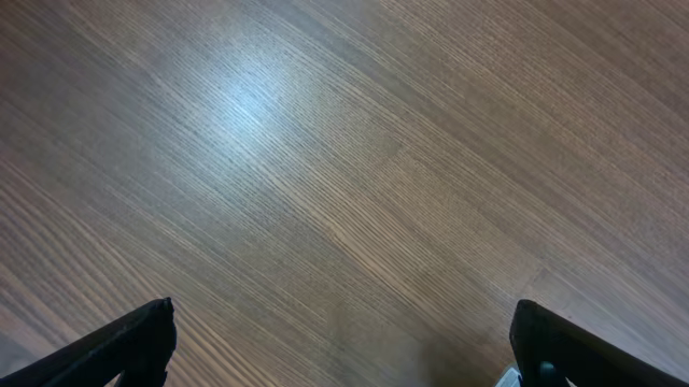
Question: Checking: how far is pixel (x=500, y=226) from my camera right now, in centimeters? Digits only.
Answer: 30.6

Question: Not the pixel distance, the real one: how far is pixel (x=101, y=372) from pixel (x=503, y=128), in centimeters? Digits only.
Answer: 32.2

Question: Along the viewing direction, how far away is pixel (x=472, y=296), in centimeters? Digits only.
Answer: 30.2

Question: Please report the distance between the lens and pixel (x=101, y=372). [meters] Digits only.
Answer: 0.068

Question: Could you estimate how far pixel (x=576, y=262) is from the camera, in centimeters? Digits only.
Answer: 30.7

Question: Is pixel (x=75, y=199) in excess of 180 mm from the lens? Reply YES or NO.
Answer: YES.

